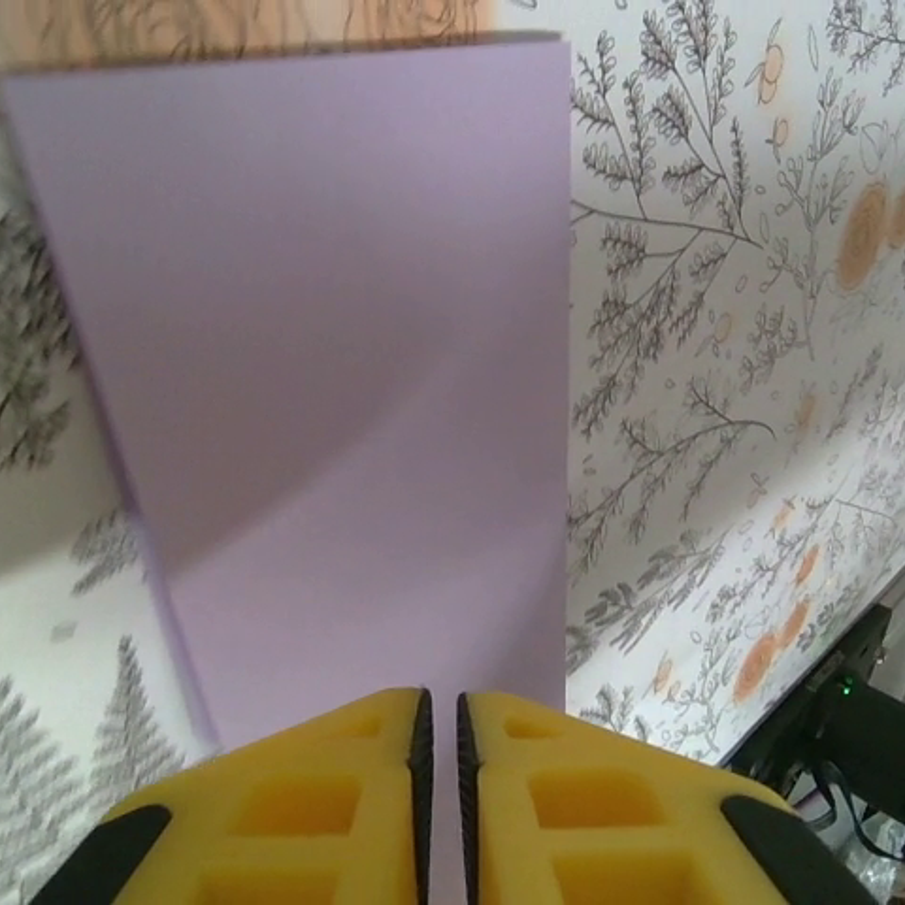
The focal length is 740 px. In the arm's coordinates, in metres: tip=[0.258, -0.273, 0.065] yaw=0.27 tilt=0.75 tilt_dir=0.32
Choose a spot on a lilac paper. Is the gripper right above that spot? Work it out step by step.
Lilac paper: at (310, 253)
Going straight down, the gripper lands at: (248, 569)
Offset right in the picture: about 0.016 m
Offset up in the picture: about 0.052 m
Picture right, in the arm's axes = (cos(yaw), sin(yaw)) = (cos(0.27), sin(0.27)) = (0.964, 0.267)
Picture up, in the arm's axes = (-sin(yaw), cos(yaw)) = (-0.267, 0.964)
Move = offset right * picture right + offset up * picture up = 0.016 * (0.964, 0.267) + 0.052 * (-0.267, 0.964) = (0.002, 0.054) m
Target = tip + move = (0.258, -0.273) + (0.002, 0.054) = (0.260, -0.219) m
Length of the move = sqrt(0.002^2 + 0.054^2) = 0.054 m
Lined up (within 0.02 m)? 0.054 >= 0.02, so no
